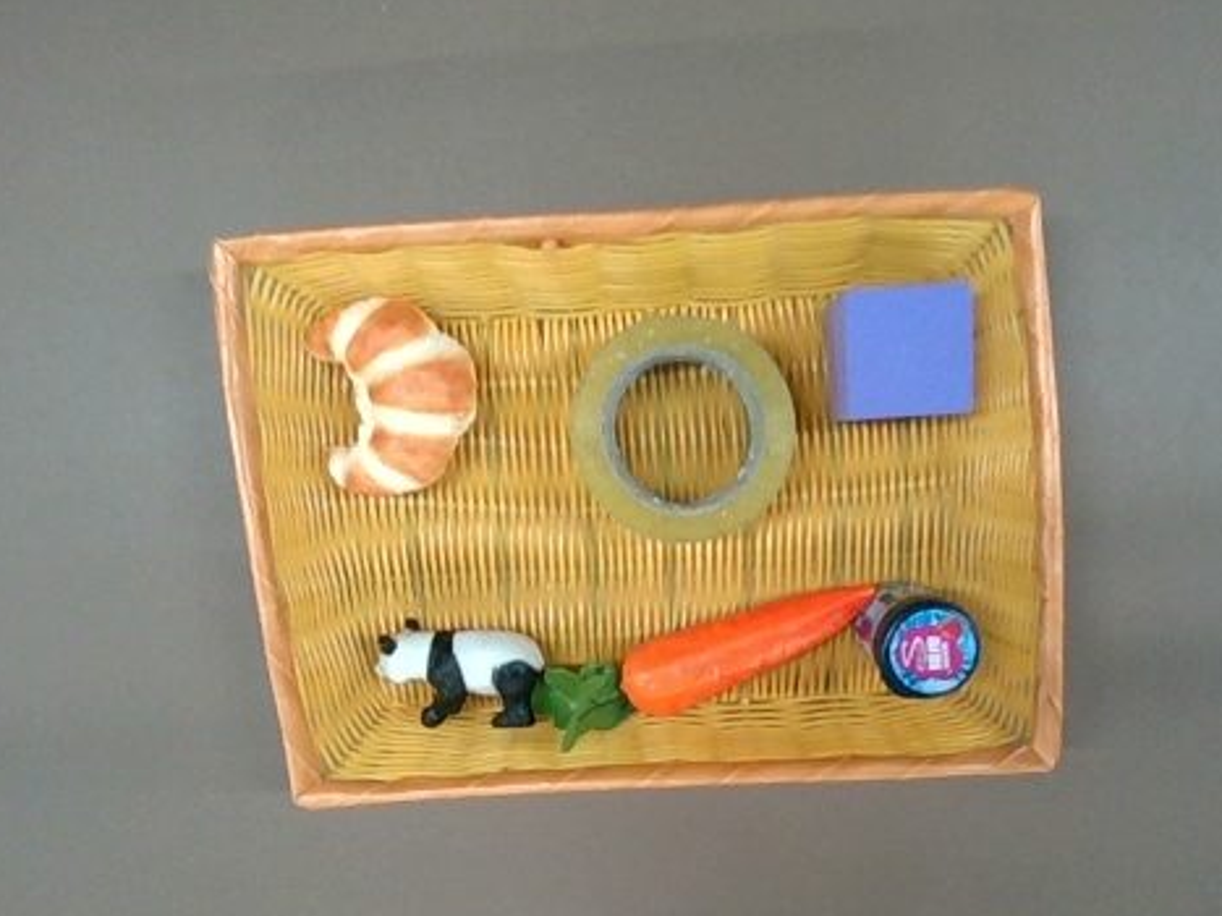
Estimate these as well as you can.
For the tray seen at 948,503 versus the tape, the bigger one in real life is the tray.
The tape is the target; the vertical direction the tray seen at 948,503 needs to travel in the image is up.
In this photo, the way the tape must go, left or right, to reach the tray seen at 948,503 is right.
